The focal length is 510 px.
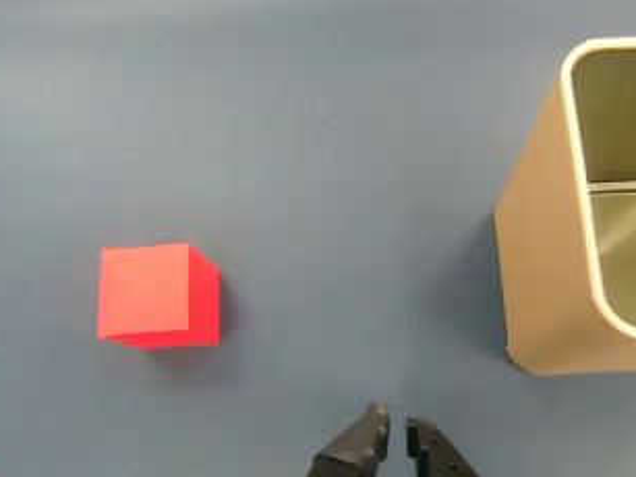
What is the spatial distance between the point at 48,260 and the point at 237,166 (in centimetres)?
8.2

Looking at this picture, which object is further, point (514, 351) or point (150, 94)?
point (150, 94)

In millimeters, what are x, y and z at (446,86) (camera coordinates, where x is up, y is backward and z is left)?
(62, -219, -54)

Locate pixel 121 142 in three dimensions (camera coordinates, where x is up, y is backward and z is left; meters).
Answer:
(0.038, -0.229, 0.080)

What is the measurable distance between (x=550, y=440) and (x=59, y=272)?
0.196 m

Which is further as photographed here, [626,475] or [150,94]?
[150,94]

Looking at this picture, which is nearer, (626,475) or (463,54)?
(626,475)

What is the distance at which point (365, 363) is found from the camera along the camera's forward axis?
184mm

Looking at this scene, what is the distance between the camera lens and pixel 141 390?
0.629ft

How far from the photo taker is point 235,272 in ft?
0.661

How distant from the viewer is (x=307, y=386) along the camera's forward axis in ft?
0.604

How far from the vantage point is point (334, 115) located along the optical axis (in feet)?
0.725

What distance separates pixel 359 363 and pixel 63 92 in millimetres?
171

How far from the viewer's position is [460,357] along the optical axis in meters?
0.180

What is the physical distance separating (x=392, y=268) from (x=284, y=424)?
7.0cm

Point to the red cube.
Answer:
(156, 295)

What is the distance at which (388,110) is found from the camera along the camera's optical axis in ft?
0.717

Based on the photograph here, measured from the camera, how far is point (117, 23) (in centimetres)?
24.8
